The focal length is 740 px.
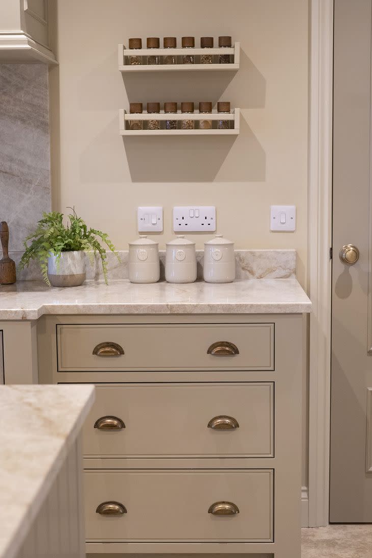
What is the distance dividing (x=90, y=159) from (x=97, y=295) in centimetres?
63

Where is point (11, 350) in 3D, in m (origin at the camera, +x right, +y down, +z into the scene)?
(-0.55, 0.23, 2.33)

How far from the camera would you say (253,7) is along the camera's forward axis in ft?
9.18

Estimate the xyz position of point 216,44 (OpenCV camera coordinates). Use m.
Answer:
(0.11, -0.88, 2.80)

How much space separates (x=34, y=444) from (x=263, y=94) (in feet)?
6.62

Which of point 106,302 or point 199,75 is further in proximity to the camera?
point 199,75

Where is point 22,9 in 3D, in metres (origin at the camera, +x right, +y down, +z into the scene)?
(-0.54, -0.88, 2.46)

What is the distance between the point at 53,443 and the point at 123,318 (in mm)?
1254

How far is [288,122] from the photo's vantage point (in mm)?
2835

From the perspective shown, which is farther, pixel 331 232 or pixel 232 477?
pixel 331 232

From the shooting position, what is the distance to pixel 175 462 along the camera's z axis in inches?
95.0

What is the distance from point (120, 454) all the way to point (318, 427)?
0.88 metres

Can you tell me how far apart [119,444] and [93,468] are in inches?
4.6

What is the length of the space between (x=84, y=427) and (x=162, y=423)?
25 cm

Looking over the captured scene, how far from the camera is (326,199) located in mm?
2825

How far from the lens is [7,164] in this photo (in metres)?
2.88

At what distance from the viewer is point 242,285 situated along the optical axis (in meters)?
2.72

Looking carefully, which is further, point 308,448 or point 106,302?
point 308,448

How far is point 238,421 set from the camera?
7.87 feet

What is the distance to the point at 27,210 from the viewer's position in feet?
9.50

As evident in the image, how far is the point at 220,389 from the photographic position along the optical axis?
239 cm
